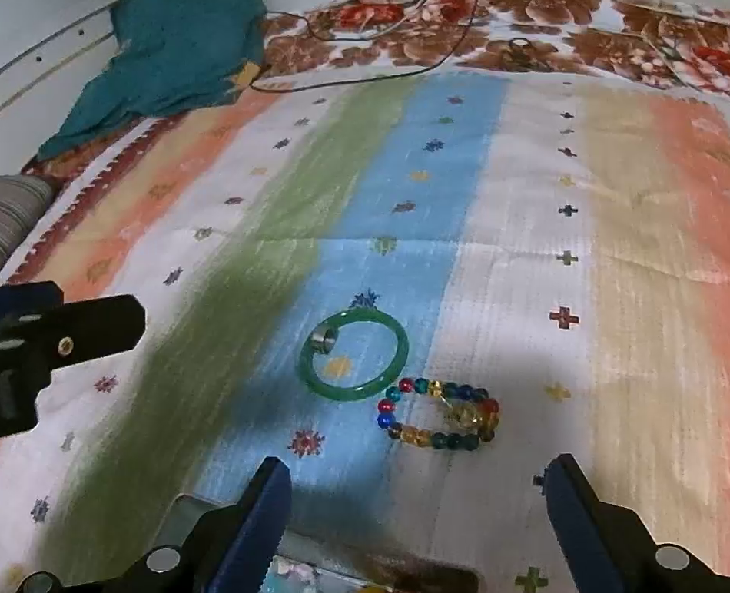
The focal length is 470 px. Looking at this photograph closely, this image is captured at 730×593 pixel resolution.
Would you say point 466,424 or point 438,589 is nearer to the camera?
point 438,589

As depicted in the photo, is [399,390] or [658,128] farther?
[658,128]

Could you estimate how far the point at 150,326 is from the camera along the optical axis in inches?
14.48

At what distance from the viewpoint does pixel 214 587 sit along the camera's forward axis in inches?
2.54

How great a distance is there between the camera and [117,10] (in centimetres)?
95.8

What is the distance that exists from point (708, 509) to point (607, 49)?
710 mm

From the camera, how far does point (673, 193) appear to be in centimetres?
36.6

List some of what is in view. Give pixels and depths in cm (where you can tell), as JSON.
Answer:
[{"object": "green bangle", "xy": [354, 364]}, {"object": "small metal tin", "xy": [449, 587], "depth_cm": 15.8}, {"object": "small silver ring", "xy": [320, 337]}, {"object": "teal cloth", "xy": [181, 41], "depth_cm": 78.0}, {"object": "multicoloured bead bracelet", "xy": [437, 418]}, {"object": "striped cloth", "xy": [695, 309], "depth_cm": 27.1}]

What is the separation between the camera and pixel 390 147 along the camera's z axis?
0.498 m

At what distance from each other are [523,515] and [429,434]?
2.79 inches

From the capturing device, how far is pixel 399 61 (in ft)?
2.304

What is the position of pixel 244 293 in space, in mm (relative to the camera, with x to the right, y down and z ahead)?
(-97, -3, 374)

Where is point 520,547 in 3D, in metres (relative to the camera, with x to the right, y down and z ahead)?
(0.075, 0.123, 0.200)

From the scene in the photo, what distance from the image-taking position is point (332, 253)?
0.390 m

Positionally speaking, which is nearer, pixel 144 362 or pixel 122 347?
pixel 122 347

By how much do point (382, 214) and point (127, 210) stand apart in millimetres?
333

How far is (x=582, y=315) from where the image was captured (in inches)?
11.42

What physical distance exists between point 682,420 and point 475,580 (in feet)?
0.559
